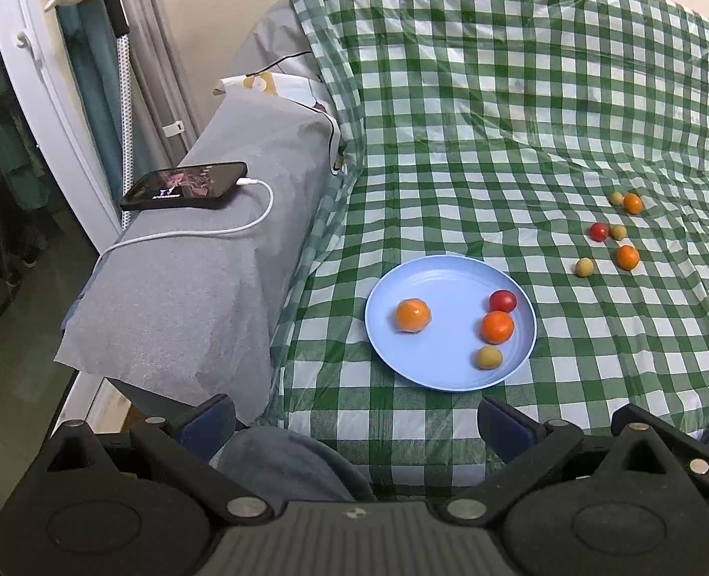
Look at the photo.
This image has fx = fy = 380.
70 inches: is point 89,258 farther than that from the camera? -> No
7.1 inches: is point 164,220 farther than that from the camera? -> Yes
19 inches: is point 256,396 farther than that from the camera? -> No
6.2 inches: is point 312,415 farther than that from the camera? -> Yes
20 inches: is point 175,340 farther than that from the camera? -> No
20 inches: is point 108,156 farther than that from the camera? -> Yes
